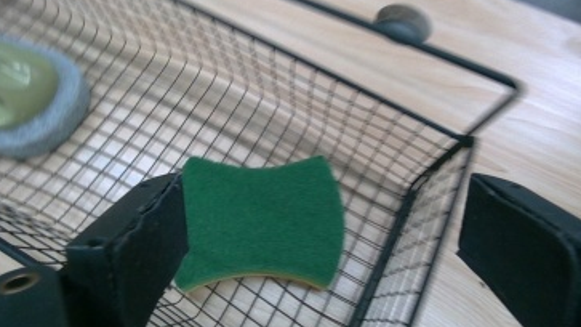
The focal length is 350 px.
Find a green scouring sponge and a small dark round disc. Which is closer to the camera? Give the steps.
Green scouring sponge: at (263, 220), depth ≈ 20.9 cm
Small dark round disc: at (402, 20), depth ≈ 30.8 cm
Comparison: 20.9 < 30.8
Closer to the camera: green scouring sponge
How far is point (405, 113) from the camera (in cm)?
17.5
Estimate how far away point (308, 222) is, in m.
0.210
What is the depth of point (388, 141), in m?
0.251
